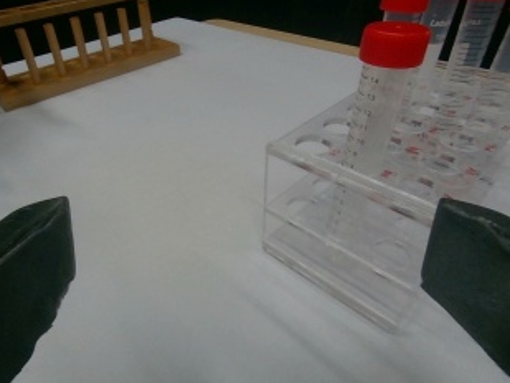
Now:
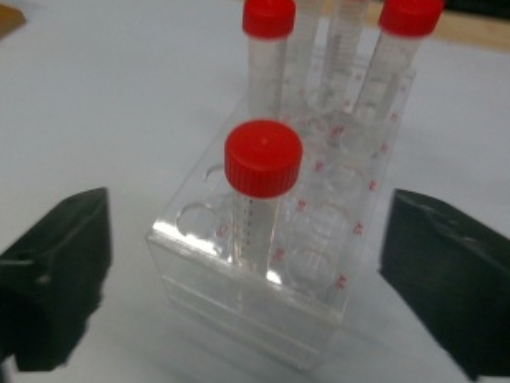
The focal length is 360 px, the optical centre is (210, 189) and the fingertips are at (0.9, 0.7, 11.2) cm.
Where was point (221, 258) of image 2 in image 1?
[334, 163]
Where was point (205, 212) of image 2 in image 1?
[319, 144]
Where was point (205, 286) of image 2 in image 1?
[305, 216]
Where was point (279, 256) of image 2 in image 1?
[387, 175]
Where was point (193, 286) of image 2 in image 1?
[293, 216]
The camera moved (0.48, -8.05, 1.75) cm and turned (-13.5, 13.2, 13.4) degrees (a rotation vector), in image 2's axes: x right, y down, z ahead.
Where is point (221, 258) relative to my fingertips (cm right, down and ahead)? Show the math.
Same point in image 1: (334, 163)
Lens distortion: small
With the camera's turn undone = (334, 163) rotated by (13.5, -13.2, -13.4) degrees = (232, 59)
Parallax in y = 59 - 258 = -199 px
Pixels from centre = 59 - 189 = -130 px
Depth = (focal length * move down - pixels from centre * move ahead) / parallax = (360 * (-8.05) - (-130) * 1.75) / (-199) = (-2898 - (-227.5)) / (-199) = -2670.5 / (-199) = 13.4 cm
Right of the camera = (x - centre x) * depth / focal length = (221 - 210) * 13.4 / 360 = 0.4 cm
Down from the camera = (y - centre y) * depth / focal length = (258 - 189) * 13.4 / 360 = 2.6 cm
From the fingertips = (right, down, depth) - fingertips = (0.4, 2.6, 13.4) - (0.9, 0.7, 11.2) = (-0.5, 1.9, 2.2) cm
If I closed now, would that point be between the fingertips? no
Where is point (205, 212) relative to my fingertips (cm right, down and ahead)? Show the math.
Same point in image 1: (319, 144)
Lens distortion: small
With the camera's turn undone = (319, 144) rotated by (13.5, -13.2, -13.4) degrees = (214, 42)
Parallax in y = 42 - 212 = -170 px
Pixels from centre = 42 - 189 = -147 px
Depth = (focal length * move down - pixels from centre * move ahead) / parallax = (360 * (-8.05) - (-147) * 1.75) / (-170) = (-2898 - (-257.25)) / (-170) = -2640.75 / (-170) = 15.5 cm
Right of the camera = (x - centre x) * depth / focal length = (205 - 210) * 15.5 / 360 = -0.2 cm
Down from the camera = (y - centre y) * depth / focal length = (212 - 189) * 15.5 / 360 = 1.0 cm
From the fingertips = (right, down, depth) - fingertips = (-0.2, 1.0, 15.5) - (0.9, 0.7, 11.2) = (-1.1, 0.3, 4.3) cm
If I closed now, would that point be between the fingertips? no
